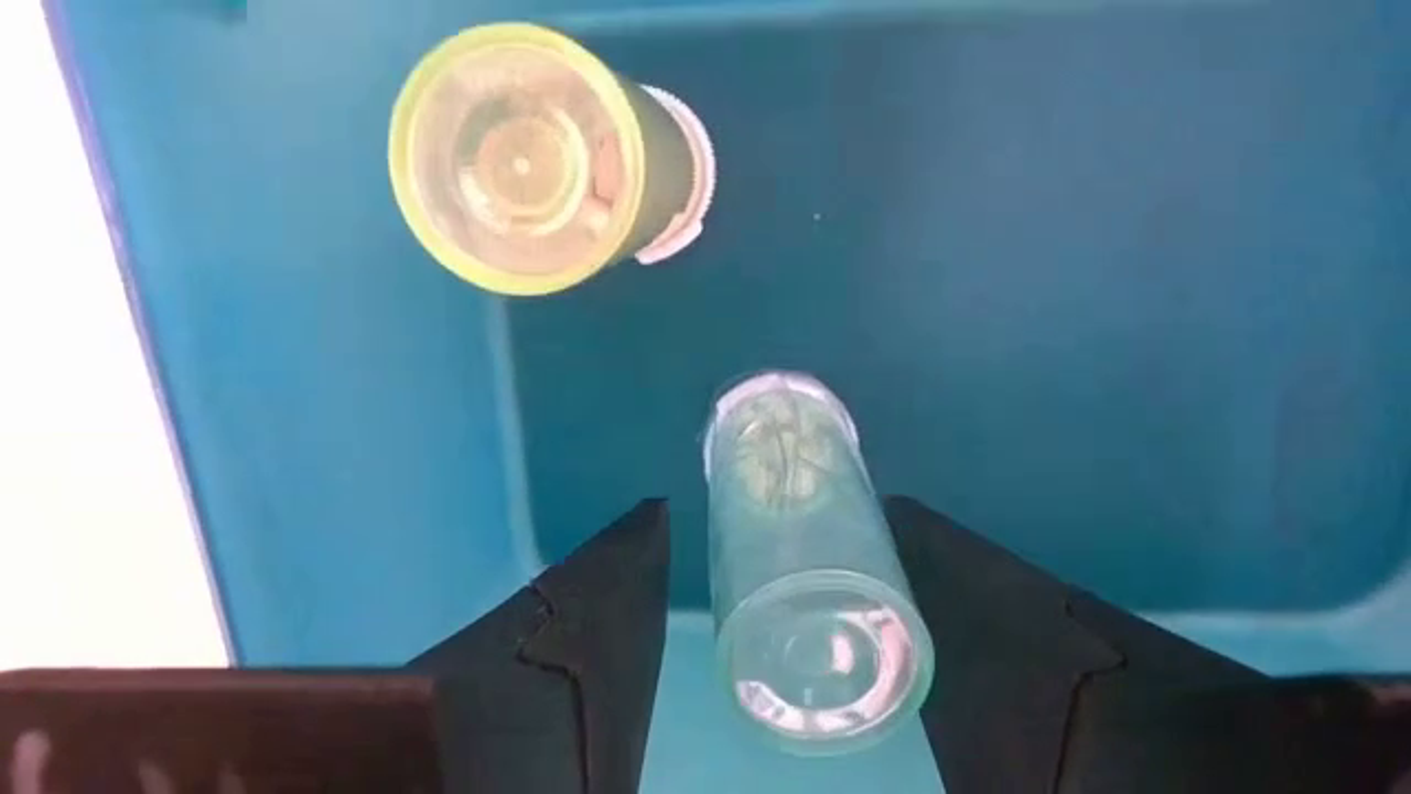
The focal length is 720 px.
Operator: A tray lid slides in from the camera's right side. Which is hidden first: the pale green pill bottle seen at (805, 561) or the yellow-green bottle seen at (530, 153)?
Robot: the pale green pill bottle
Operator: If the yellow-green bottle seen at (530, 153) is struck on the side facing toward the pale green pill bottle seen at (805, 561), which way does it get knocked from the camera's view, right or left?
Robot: left
